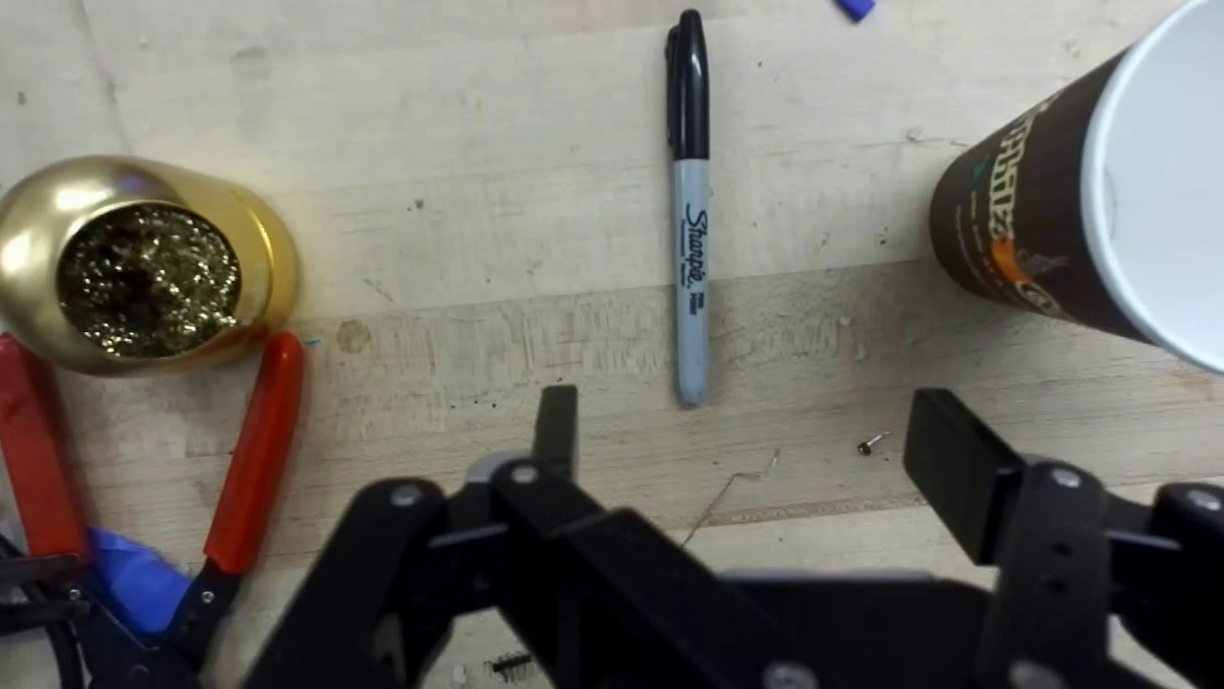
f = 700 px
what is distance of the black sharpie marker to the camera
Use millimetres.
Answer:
242 mm
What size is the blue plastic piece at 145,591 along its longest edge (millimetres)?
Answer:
36 mm
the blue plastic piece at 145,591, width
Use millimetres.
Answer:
23 mm
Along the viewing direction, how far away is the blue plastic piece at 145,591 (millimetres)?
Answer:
263 mm
